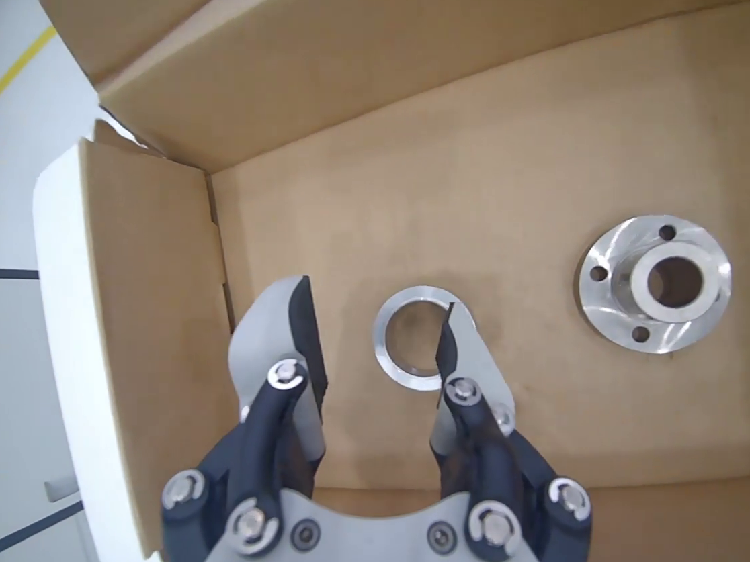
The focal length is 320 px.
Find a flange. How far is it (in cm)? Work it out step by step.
Location: (693, 328)
Edge pixels: (654, 215), (654, 354)
Apparent size = 354 − 215 = 139 px
True size ≈ 5.7 cm
Depth = focal length × true size ÷ apparent size = 320 × 5.7 ÷ 139 = 13.1 cm
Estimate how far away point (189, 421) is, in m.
0.165
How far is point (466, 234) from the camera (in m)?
0.155
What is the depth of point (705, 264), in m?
0.108
